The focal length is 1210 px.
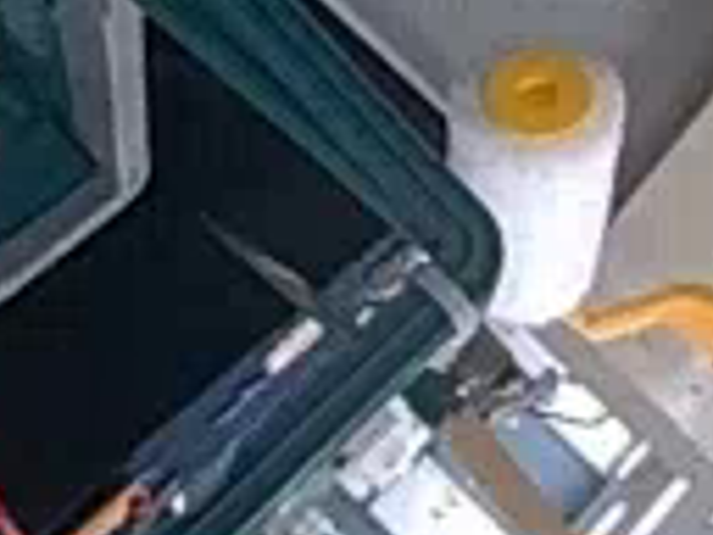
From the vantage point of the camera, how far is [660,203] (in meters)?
0.415

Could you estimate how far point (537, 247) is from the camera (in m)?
0.298

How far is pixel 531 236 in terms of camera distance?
0.294 m

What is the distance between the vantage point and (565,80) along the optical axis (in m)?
0.280

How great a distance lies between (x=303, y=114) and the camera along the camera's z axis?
0.772 feet

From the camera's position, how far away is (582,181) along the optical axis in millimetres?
282

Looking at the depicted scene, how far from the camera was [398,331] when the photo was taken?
8.61 inches
